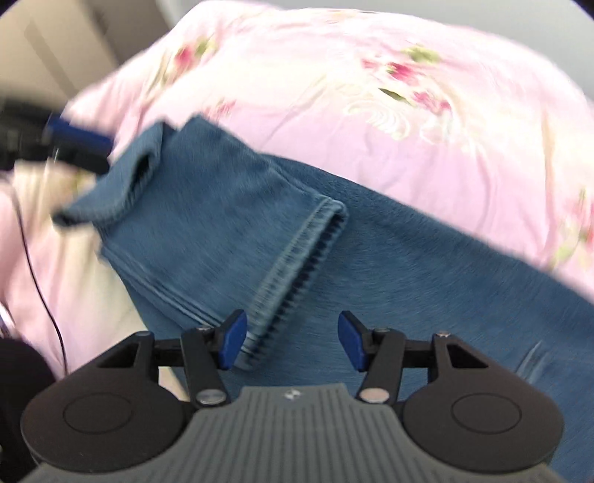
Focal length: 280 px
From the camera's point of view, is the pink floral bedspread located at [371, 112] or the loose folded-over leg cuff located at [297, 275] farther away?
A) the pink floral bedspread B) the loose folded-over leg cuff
A)
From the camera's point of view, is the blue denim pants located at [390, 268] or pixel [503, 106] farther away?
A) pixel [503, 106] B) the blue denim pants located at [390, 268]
A)
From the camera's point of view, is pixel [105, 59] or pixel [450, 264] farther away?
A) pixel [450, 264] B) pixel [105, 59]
B)
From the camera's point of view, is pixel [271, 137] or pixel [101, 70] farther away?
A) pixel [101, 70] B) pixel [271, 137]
A)
